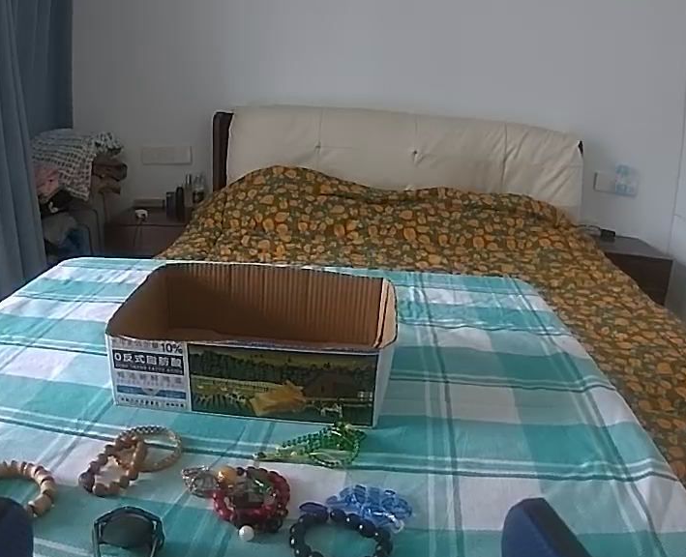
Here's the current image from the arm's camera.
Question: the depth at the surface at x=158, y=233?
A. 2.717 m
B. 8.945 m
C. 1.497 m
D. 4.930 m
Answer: A. 2.717 m

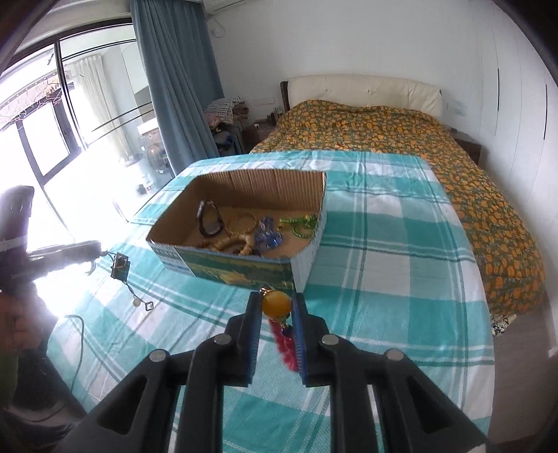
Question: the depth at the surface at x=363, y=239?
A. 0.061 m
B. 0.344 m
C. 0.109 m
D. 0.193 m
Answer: B. 0.344 m

